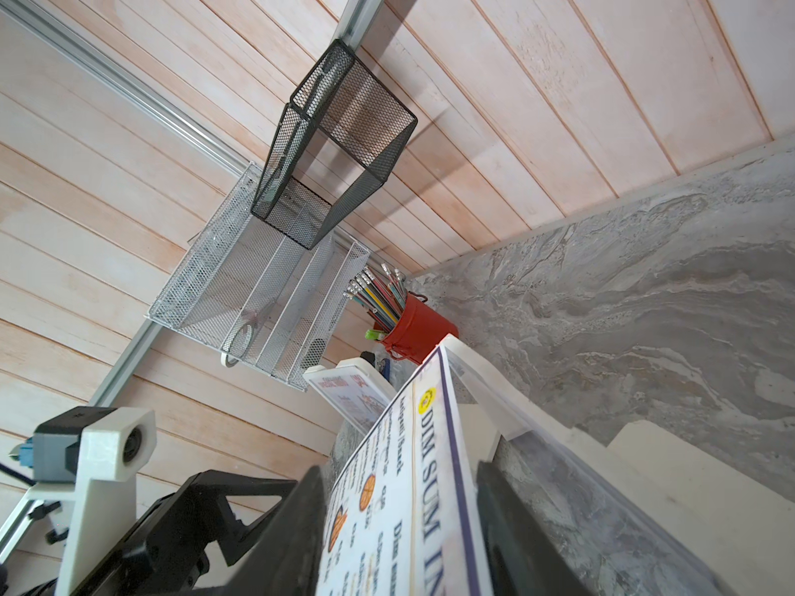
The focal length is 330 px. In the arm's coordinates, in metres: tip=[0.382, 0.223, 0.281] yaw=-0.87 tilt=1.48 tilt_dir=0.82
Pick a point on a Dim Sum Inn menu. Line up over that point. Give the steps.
Dim Sum Inn menu: at (401, 526)
Where the gripper would land: (434, 496)
Gap right in the picture ~ -0.018 m
Gap up in the picture ~ -0.002 m
Picture right, in the arm's axes = (cos(yaw), sin(yaw)) = (cos(-0.87), sin(-0.87)) = (0.645, -0.764)
Picture up, in the arm's axes = (-sin(yaw), cos(yaw)) = (0.764, 0.645)
Move = gap right * picture right + gap up * picture up = -0.018 * (0.645, -0.764) + (-0.002) * (0.764, 0.645) = (-0.013, 0.012) m
Target = tip + move = (0.382, 0.223) + (-0.013, 0.012) = (0.369, 0.235) m
Length of the move = sqrt((-0.013)**2 + 0.012**2) = 0.018 m
Lined up to begin with (within 0.02 m)? 0.018 < 0.02, so yes
